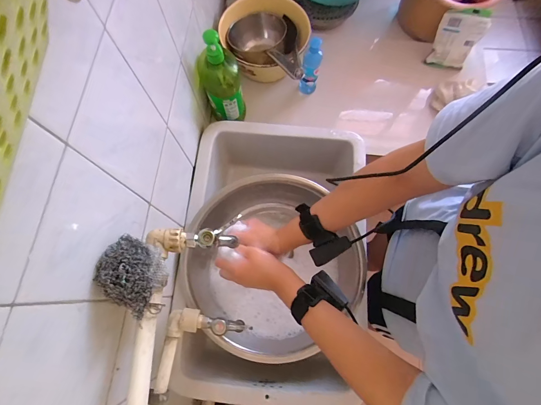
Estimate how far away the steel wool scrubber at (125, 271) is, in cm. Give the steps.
Endpoints: (149, 244), (112, 301)
True span ≈ 8.6 cm
Span in pixels = √((149 − 112)² + (301 − 244)²) = 68 px
Focal length ≈ 280 px
Depth = focal length × true span ÷ span in pixels = 280 × 8.6 ÷ 68 = 35.4 cm
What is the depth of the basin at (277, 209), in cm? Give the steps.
Endpoints: (273, 173), (273, 364)
True span ≈ 42.4 cm
Span in pixels = 364 − 173 = 191 px
Depth = focal length × true span ÷ span in pixels = 280 × 42.4 ÷ 191 = 62.2 cm
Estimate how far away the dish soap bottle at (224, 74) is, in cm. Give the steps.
Endpoints: (210, 28), (228, 120)
True span ≈ 22.0 cm
Span in pixels = √((228 − 210)² + (120 − 28)²) = 94 px
Depth = focal length × true span ÷ span in pixels = 280 × 22.0 ÷ 94 = 65.5 cm
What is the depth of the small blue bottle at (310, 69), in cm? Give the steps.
Endpoints: (318, 37), (304, 94)
True span ≈ 15.6 cm
Span in pixels = √((318 − 304)² + (94 − 37)²) = 59 px
Depth = focal length × true span ÷ span in pixels = 280 × 15.6 ÷ 59 = 74.0 cm
